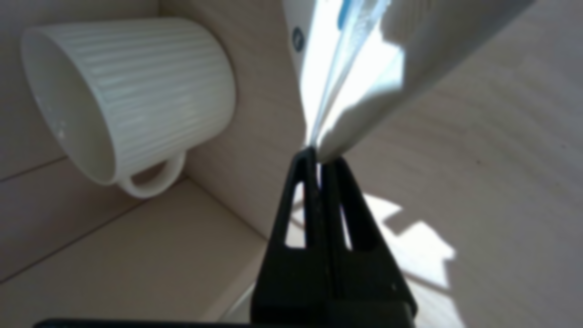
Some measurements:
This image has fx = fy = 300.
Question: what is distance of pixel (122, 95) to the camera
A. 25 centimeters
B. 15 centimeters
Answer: B

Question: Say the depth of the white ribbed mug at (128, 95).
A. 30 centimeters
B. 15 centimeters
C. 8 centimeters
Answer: B

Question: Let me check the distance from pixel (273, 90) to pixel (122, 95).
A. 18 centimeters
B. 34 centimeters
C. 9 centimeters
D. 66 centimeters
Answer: C

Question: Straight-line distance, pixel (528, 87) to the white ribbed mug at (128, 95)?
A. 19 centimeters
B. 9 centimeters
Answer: A

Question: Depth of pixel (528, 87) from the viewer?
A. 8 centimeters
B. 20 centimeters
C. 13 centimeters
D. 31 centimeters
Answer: C

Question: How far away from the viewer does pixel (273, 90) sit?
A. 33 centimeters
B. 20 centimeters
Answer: B

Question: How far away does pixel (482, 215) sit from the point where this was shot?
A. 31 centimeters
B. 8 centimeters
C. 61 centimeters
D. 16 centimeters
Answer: D

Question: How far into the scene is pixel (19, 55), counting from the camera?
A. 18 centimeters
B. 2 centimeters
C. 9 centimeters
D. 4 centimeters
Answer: A

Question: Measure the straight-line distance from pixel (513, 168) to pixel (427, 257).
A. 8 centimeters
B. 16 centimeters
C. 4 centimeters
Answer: A

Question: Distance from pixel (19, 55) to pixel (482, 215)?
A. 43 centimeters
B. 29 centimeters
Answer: B

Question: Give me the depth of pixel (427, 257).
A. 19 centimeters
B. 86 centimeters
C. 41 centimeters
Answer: A

